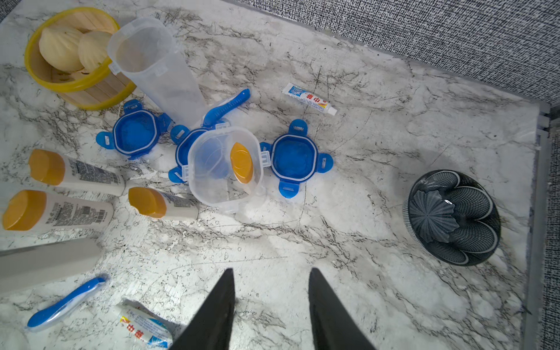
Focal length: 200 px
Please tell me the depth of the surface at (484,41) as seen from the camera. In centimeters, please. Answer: 31.1 cm
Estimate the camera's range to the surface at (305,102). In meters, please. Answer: 0.372 m
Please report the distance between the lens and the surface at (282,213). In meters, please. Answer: 0.326 m
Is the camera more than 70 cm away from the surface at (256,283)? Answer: nope
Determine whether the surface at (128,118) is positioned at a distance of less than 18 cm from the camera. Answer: nope
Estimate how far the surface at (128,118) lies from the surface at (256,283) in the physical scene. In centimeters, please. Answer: 36.1 cm
